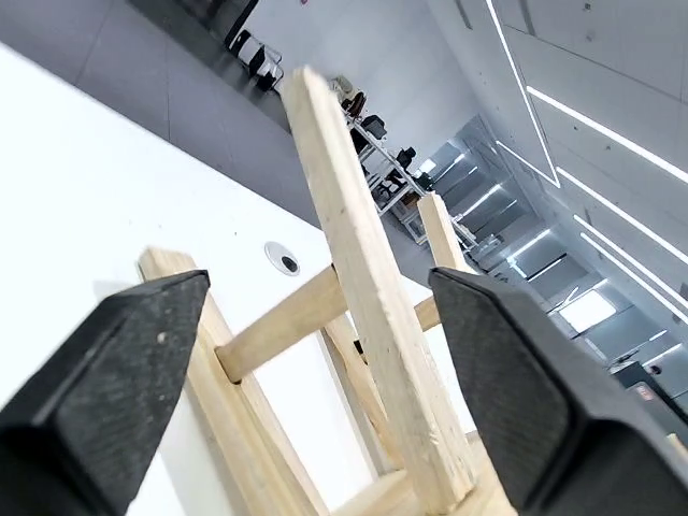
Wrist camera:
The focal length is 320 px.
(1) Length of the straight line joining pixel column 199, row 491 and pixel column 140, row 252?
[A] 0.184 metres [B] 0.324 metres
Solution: [A] 0.184 metres
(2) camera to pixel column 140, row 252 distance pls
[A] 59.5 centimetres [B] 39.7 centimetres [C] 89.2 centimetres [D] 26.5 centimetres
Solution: [D] 26.5 centimetres
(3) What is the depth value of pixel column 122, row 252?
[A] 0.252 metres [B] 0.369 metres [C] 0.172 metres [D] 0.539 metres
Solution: [A] 0.252 metres
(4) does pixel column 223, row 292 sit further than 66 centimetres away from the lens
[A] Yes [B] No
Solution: [B] No
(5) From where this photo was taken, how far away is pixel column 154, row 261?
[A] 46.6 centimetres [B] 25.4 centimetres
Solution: [B] 25.4 centimetres
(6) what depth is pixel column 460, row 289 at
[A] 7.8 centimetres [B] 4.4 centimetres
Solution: [A] 7.8 centimetres
